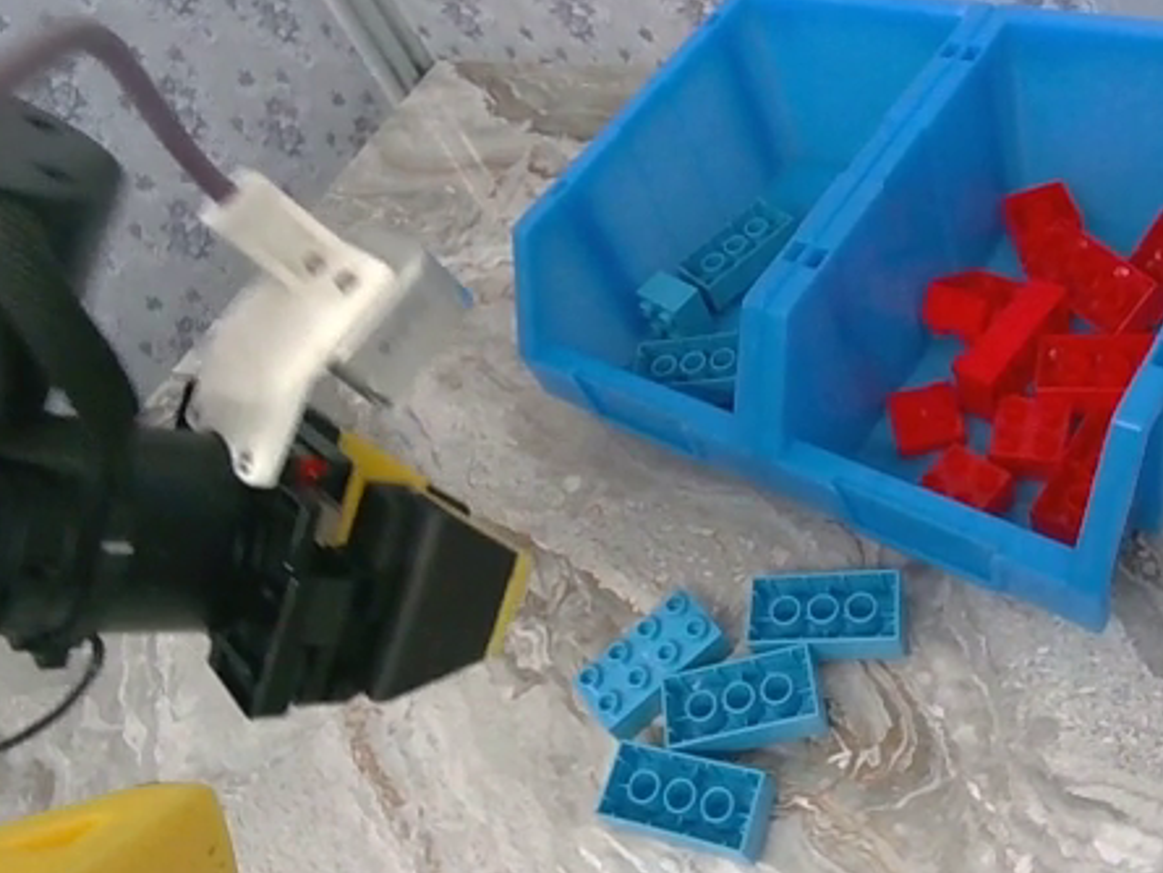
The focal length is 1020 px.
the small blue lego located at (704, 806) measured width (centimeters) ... 3.3
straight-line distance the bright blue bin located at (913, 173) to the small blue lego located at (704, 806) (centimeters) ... 27.8
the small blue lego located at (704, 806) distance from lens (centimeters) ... 39.1
